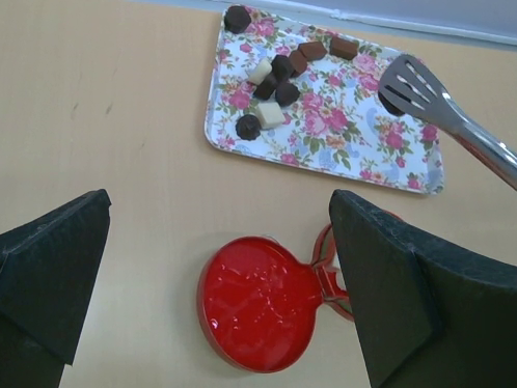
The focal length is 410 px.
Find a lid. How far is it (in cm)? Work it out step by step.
Pixel: (259, 301)
Edge pixels: (257, 237), (287, 366)
Size in the image = sqrt((287 - 257)^2 + (366 - 237)^2) = 132 px
True size: about 10.9 cm
Distance = focal length * true size / size in the image = 410 * 10.9 / 132 = 33.9 cm
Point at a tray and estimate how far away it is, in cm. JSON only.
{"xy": [357, 142], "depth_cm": 48.7}
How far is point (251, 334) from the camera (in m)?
0.336
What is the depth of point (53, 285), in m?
0.104
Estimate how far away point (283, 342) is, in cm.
34.3
